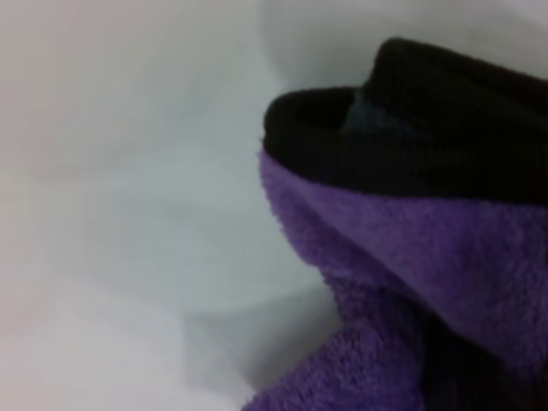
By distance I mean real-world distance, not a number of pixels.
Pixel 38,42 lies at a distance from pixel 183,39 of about 1.2 inches.
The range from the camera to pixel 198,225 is 4.7 inches.
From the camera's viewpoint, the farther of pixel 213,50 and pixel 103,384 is pixel 103,384.
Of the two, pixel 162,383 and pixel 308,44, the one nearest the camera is pixel 308,44.
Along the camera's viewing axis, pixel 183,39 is 4.4 inches out.
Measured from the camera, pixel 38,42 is 4.5 inches away.
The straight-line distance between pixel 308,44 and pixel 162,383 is 3.5 inches.
